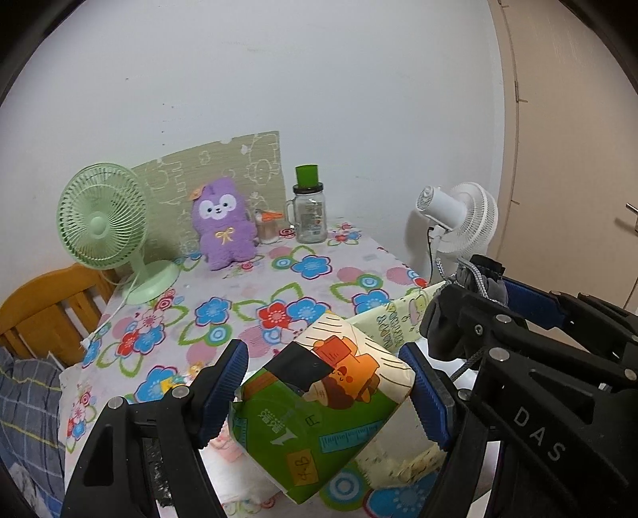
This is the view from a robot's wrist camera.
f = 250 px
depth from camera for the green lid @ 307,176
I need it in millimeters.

521mm

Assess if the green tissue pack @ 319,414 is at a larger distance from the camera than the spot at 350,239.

Nope

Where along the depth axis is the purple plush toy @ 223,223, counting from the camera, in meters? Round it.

0.51m

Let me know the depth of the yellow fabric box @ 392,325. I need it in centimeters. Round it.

26cm

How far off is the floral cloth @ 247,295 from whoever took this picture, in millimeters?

450mm

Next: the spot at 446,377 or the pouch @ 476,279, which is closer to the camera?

The spot at 446,377

